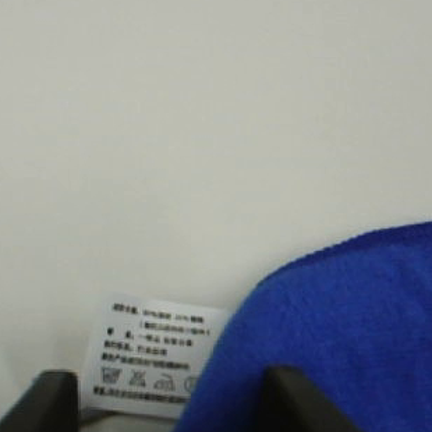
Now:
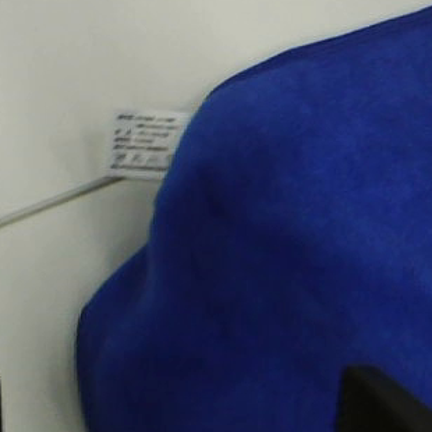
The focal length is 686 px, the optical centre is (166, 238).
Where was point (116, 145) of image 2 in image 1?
[106, 354]
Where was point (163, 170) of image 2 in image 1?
[181, 402]
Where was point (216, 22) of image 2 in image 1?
[264, 193]
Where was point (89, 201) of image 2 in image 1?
out of view
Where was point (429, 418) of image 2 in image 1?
on the gripper
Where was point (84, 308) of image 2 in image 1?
out of view
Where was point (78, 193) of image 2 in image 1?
out of view
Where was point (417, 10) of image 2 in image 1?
out of view
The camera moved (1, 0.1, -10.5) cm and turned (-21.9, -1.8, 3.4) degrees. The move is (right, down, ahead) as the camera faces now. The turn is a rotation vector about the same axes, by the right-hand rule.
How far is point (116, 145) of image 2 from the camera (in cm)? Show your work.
In image 1: (106, 354)
Lens distortion: small
With the camera's turn undone = (106, 354) rotated by (21.9, 1.8, -3.4) degrees = (127, 91)
Shift in y = 91 - 145 = -54 px
Pixels from centre = 91 - 238 = -147 px
Depth = (focal length · move down - pixels from centre · move ahead) / shift = (686 · 0.1 - (-147) · (-10.5)) / (-54) = (68.6 - 1543.5) / (-54) = -1474.9 / (-54) = 27.3 cm
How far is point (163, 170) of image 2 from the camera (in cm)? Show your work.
In image 1: (181, 402)
Lens distortion: small
With the camera's turn undone = (181, 402) rotated by (21.9, 1.8, -3.4) degrees = (204, 134)
Shift in x = 204 - 163 = 41 px
Pixels from centre = 204 - 166 = 38 px
Depth = (focal length · move right - pixels from centre · move ahead) / shift = (686 · 1 - 38 · (-10.5)) / 41 = (686 - (-399)) / 41 = 1085 / 41 = 26.5 cm
